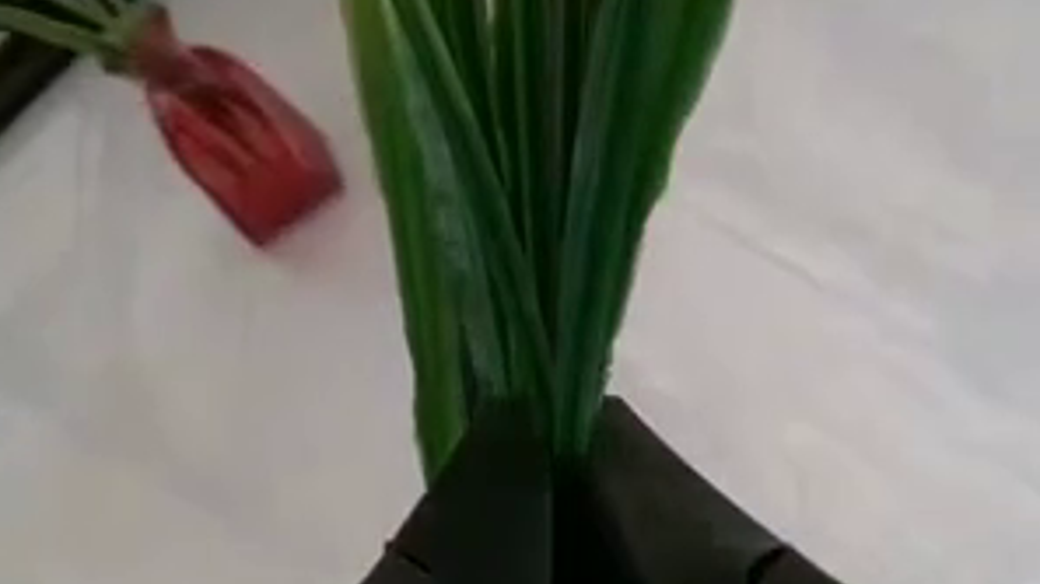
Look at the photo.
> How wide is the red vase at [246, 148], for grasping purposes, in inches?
Just about 2 inches.
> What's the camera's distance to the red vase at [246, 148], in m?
Depth: 0.51 meters.
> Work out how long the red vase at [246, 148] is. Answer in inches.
Roughly 4 inches.
